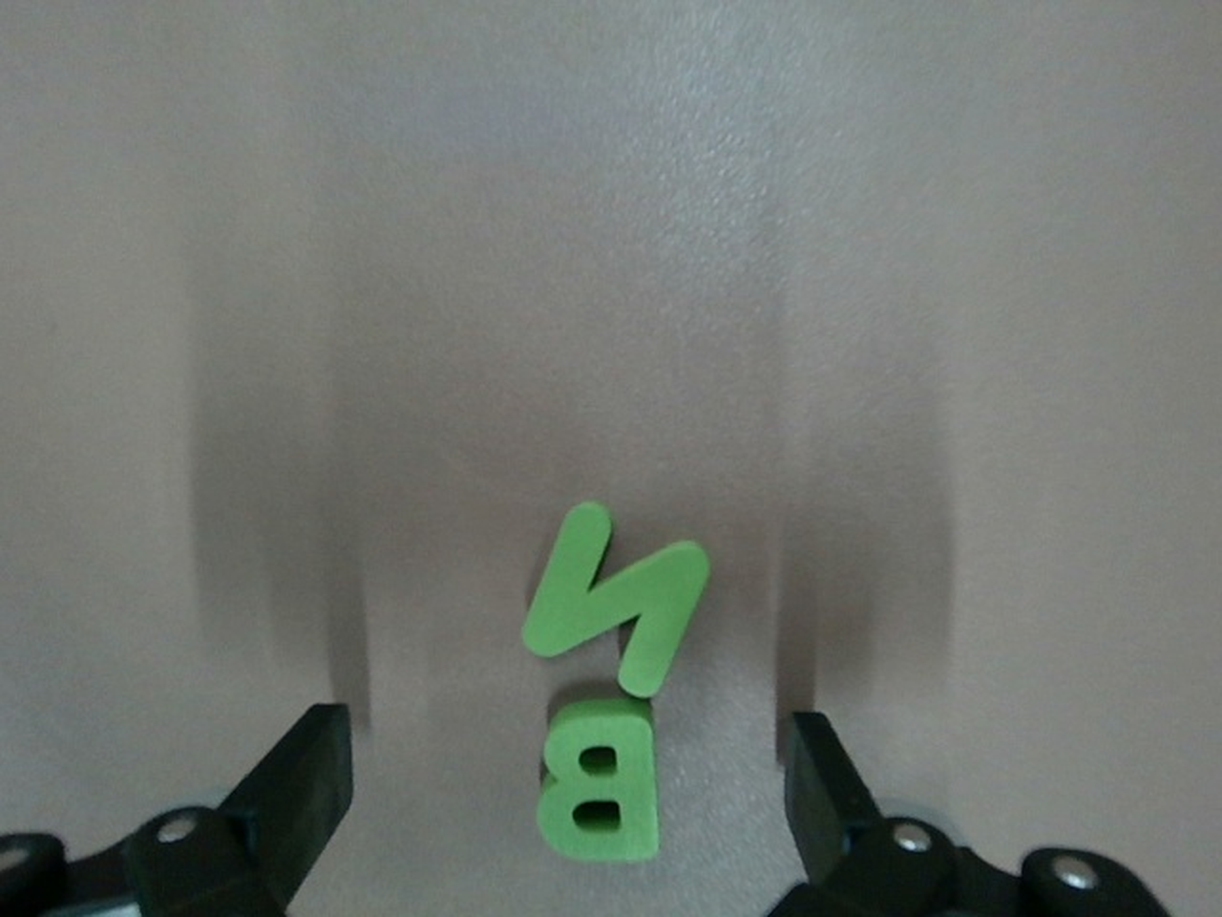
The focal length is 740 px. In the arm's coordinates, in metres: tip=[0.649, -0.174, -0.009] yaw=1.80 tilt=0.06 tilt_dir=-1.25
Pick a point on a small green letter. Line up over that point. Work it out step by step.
Small green letter: pixel (600, 784)
Going straight down, the gripper lands at: (570, 746)
Offset right in the image ≈ 0.008 m
Offset up in the image ≈ 0.000 m
Image right, in the arm's axes = (cos(yaw), sin(yaw)) = (cos(1.80), sin(1.80)) = (-0.227, 0.974)
Image up, in the arm's axes = (-sin(yaw), cos(yaw)) = (-0.974, -0.227)
Move = offset right × image right + offset up × image up = 0.008 × (-0.227, 0.974) + 0.000 × (-0.974, -0.227) = (-0.002, 0.008) m
New position = tip + move = (0.649, -0.174) + (-0.002, 0.008) = (0.647, -0.166) m
Length of the move = √((-0.002)² + 0.008²) = 0.008 m
Lined up to begin with (within 0.02 m)? 0.008 < 0.02, so yes
